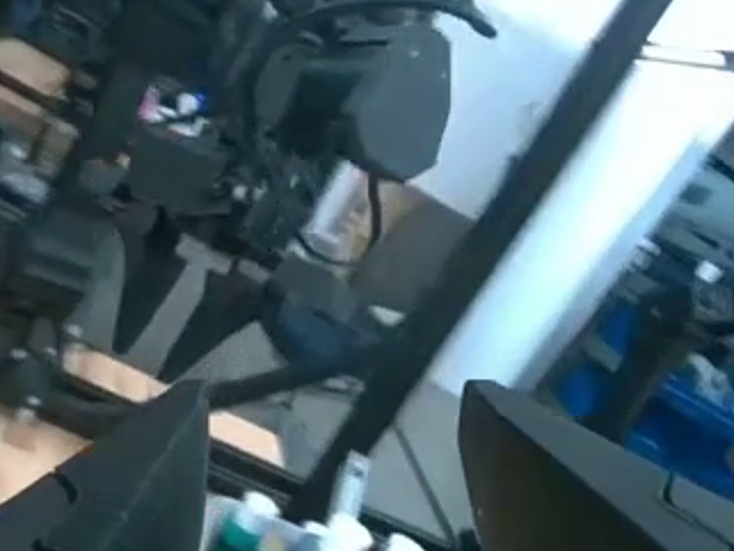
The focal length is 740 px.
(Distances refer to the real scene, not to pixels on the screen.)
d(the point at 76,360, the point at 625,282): 451 centimeters
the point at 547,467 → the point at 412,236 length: 260 centimeters
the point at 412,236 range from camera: 268 centimeters
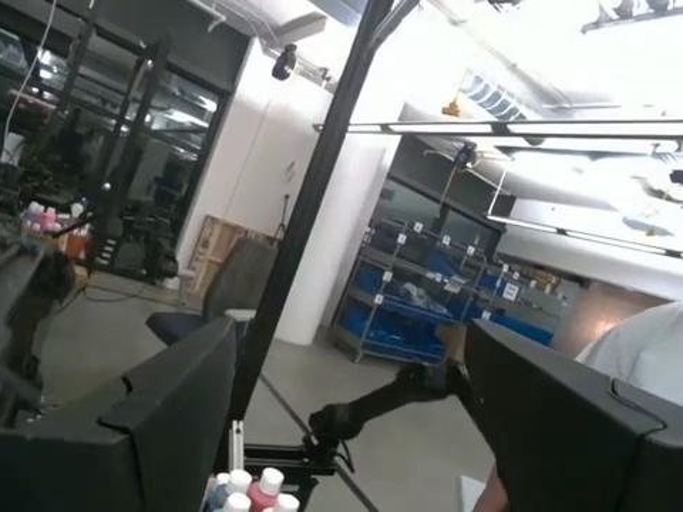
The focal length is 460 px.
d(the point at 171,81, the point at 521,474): 497 centimeters
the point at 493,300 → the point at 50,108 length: 488 centimeters
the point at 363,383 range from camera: 438 centimeters
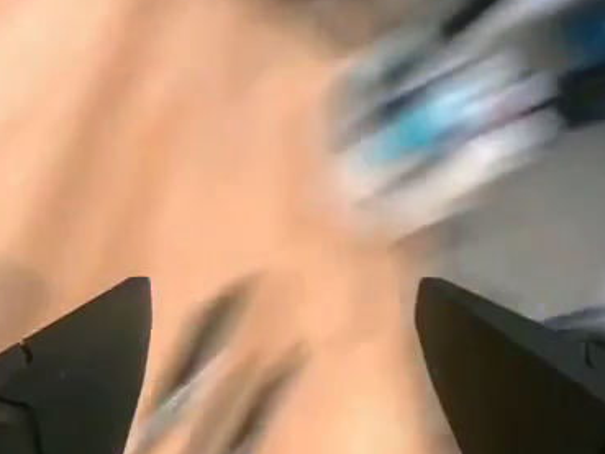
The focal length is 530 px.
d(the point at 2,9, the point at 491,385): 49 centimeters
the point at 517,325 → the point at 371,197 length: 45 centimeters
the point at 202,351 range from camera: 40 centimeters
